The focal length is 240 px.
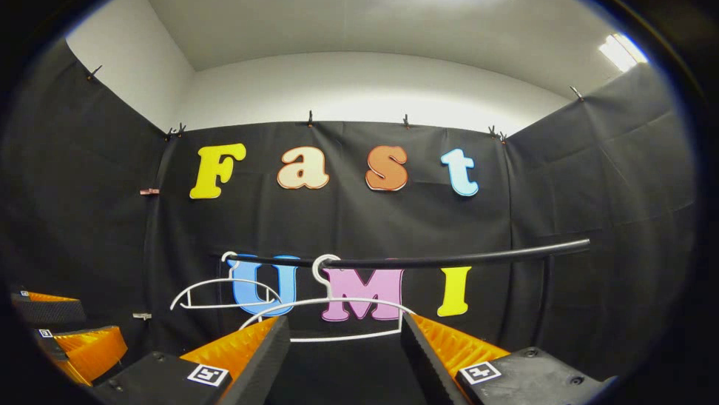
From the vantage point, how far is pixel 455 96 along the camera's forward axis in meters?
1.867

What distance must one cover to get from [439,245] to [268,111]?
1636mm

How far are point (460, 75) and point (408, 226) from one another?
84.72 inches

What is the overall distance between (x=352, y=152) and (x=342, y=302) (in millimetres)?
760

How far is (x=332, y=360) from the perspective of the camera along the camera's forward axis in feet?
2.526

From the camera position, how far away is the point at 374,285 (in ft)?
2.928

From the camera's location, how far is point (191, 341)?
0.686 meters

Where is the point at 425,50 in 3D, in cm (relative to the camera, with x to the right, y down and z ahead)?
(74.2, -184.5, 197.5)

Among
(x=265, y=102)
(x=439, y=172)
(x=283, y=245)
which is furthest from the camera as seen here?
(x=265, y=102)

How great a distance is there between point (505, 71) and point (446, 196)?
8.548 ft

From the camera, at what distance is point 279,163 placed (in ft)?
3.371

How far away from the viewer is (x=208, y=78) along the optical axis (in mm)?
1664

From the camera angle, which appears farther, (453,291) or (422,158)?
(422,158)

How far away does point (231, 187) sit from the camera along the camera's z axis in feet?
3.124

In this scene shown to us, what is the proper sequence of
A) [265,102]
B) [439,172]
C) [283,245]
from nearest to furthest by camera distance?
[283,245]
[439,172]
[265,102]

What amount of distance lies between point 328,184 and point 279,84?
1.442 meters

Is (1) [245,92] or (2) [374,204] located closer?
(2) [374,204]

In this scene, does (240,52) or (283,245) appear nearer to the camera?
(283,245)

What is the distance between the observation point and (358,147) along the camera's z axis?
3.663 feet

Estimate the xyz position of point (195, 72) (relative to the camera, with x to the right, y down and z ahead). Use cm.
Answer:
(-168.0, -158.2, 167.1)

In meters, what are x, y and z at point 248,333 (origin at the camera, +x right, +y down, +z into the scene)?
(-0.069, 0.093, 0.115)

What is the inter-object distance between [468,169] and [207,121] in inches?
75.36

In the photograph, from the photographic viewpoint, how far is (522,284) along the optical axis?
0.913 m
